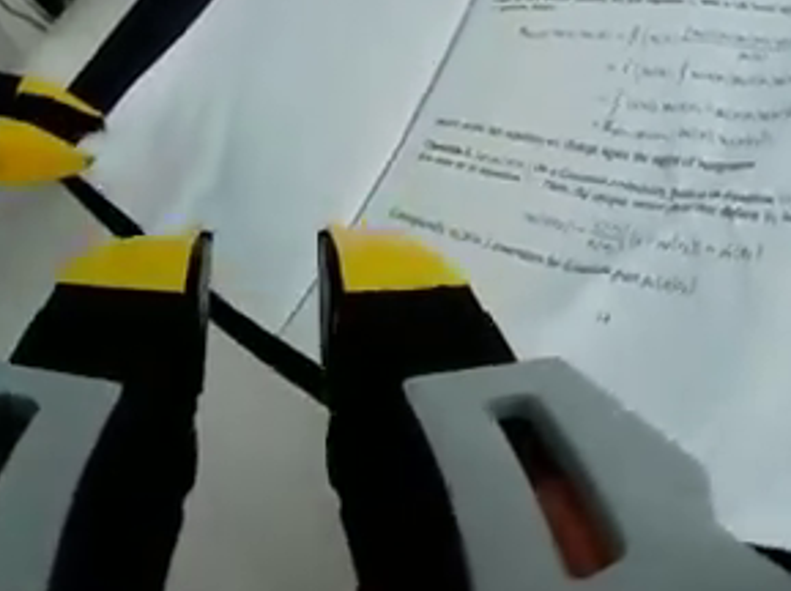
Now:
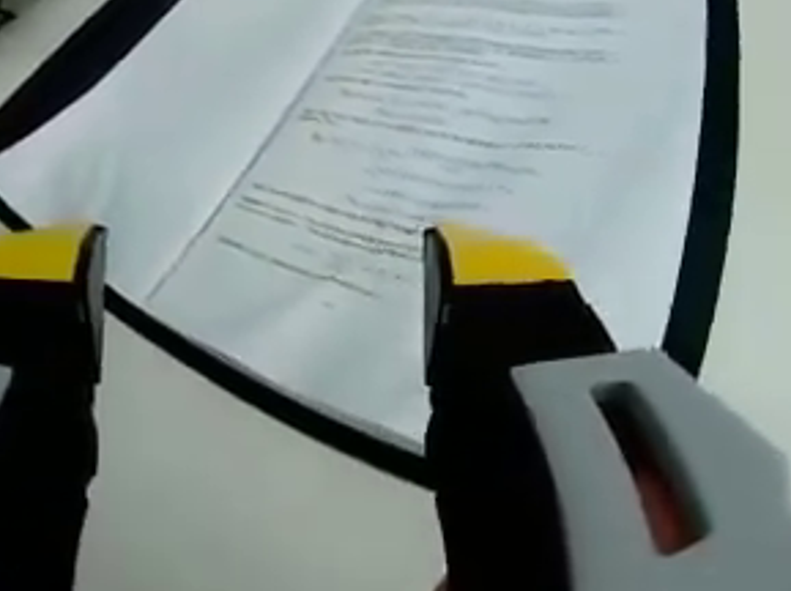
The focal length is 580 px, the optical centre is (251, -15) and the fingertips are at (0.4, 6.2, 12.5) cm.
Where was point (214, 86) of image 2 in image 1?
out of view
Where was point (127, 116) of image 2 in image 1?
[240, 51]
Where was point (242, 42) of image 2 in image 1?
out of view
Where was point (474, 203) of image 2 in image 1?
out of view
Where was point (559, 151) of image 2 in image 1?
out of view
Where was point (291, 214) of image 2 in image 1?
[511, 163]
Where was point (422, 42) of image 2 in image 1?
out of view
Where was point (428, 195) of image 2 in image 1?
[730, 101]
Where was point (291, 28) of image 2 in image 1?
out of view
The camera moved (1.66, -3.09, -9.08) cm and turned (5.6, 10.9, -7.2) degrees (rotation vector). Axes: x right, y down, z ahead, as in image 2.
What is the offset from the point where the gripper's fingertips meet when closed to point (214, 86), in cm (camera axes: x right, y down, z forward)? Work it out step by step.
Match in image 1: out of view, so can't triangulate
Depth by eye ~ 33.0 cm
Right of the camera = (x - centre x) * depth / focal length = (214 - 251) * 33.0 / 580 = -2.1 cm
Down from the camera = (y - centre y) * depth / focal length = (86 - (-15)) * 33.0 / 580 = 5.7 cm
Offset = (right, down, depth) - fingertips = (-2.1, 5.7, 33.0) - (0.4, 6.2, 12.5) = (-2.5, -0.5, 20.5) cm
Between the fingers? no
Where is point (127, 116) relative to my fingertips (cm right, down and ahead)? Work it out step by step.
Match in image 1: (240, 51)
Lens distortion: too large to triangulate
Depth by eye ~ 34.8 cm
Right of the camera ~ -7.8 cm
Down from the camera ~ 8.1 cm
Offset = (right, down, depth) - fingertips = (-7.8, 8.1, 34.8) - (0.4, 6.2, 12.5) = (-8.2, 1.9, 22.3) cm
Between the fingers? no
